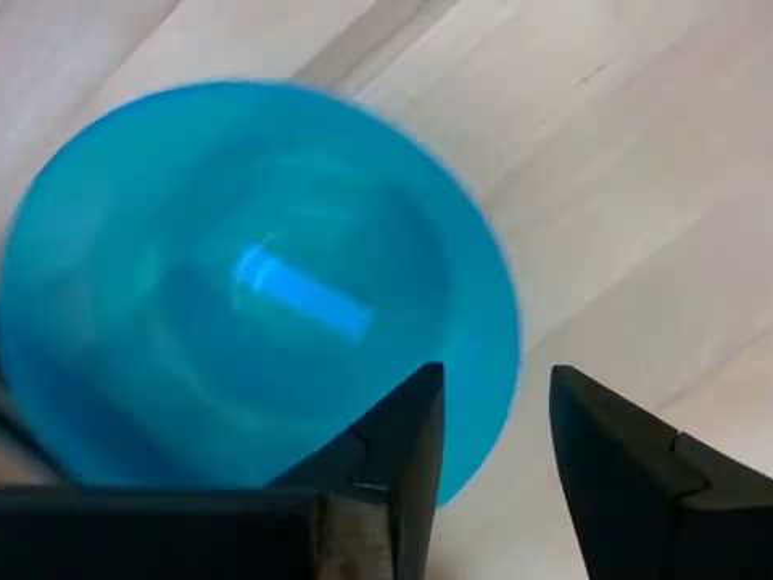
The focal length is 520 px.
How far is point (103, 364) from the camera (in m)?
0.164
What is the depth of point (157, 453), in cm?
16.9
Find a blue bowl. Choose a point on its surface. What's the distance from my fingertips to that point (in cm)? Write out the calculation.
Where the fingertips would meet: at (496, 386), depth ≈ 11.0 cm
Blue bowl: at (255, 260), depth ≈ 16.0 cm
Forward = object depth − fingertip depth = 16.0 − 11.0 = 5.0 cm
Right of the fingertips ≈ -6.9 cm
Down from the fingertips ≈ -3.0 cm
Total distance = √(forward² + right² + down²) = √(5.0² + (-6.9)² + (-3.0)²) = 9.0 cm
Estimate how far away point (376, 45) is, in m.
0.144
